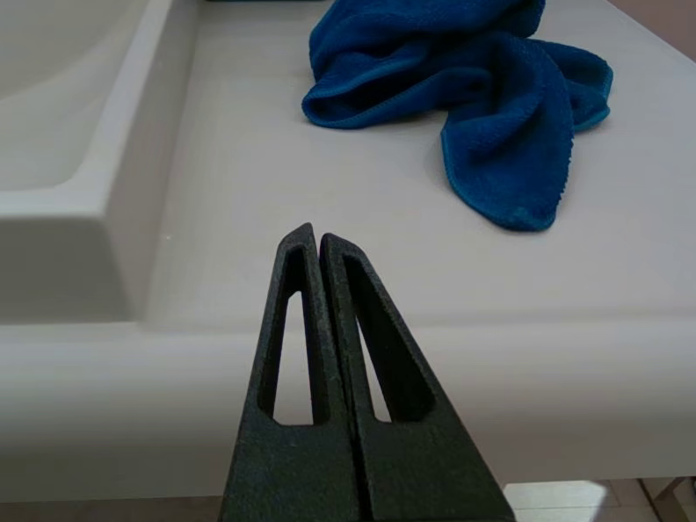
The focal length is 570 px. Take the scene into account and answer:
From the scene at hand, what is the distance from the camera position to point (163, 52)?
316 mm

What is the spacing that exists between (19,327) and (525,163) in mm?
269

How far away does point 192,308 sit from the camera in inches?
9.24

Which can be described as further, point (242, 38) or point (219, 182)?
point (242, 38)

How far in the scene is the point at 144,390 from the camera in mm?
200

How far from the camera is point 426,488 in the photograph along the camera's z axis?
2.92 inches

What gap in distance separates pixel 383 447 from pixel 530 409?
160 millimetres

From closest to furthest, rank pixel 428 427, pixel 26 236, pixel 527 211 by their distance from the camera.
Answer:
pixel 428 427 → pixel 26 236 → pixel 527 211

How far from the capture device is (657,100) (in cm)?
40.1

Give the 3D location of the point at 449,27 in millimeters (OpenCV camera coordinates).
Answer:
(54, -128, 320)

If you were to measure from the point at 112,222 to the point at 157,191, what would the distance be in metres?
0.08

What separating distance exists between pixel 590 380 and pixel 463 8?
206mm

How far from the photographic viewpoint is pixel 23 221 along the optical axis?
183mm

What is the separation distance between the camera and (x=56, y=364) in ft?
0.66

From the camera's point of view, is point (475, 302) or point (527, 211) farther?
point (527, 211)

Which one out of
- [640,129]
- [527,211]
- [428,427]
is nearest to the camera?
[428,427]

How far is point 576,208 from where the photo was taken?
0.31 meters

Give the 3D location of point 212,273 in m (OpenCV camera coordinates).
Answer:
(-0.062, 0.006, 0.251)

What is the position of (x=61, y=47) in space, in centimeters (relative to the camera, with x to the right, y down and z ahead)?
(-22.8, -17.0, 42.9)

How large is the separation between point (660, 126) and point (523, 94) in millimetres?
99

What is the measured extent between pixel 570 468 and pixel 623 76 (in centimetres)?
30.3

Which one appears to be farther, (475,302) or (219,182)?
(219,182)

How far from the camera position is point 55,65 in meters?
0.43
